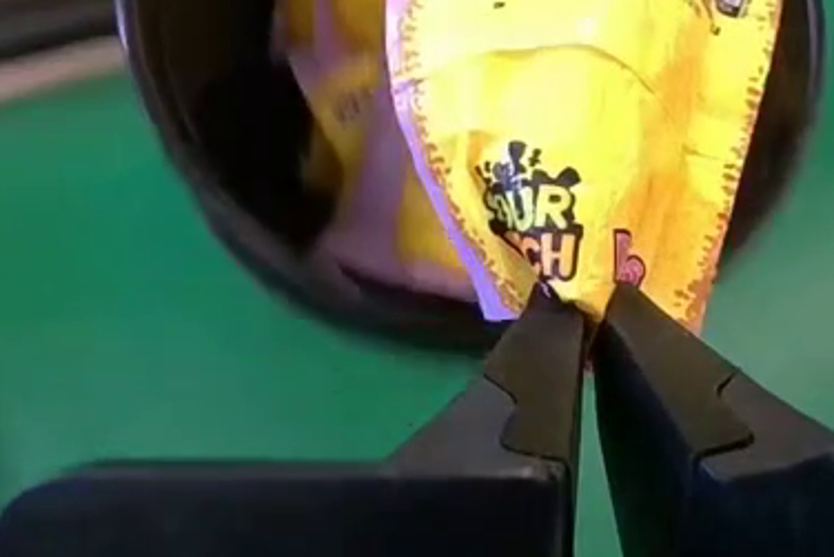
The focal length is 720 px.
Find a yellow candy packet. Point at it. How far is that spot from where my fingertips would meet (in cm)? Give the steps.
Where the fingertips would meet: pixel (590, 318), depth ≈ 11.0 cm
Yellow candy packet: pixel (586, 16), depth ≈ 10.6 cm
Forward = object depth - fingertip depth = 10.6 - 11.0 = -0.4 cm
Right of the fingertips ≈ -0.1 cm
Down from the fingertips ≈ -4.5 cm
Total distance = sqrt(forward^2 + right^2 + down^2) = sqrt((-0.4)^2 + (-0.1)^2 + (-4.5)^2) = 4.5 cm
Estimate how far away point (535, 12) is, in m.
0.11
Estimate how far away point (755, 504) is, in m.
0.05
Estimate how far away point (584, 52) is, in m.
0.10
